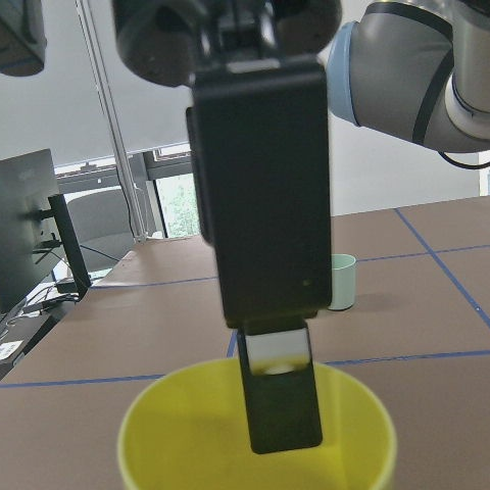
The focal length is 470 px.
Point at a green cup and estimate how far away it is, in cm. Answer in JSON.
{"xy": [344, 264], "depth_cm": 86.4}
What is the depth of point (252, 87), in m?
0.099
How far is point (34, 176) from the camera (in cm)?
129.1
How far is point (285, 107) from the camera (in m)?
0.100
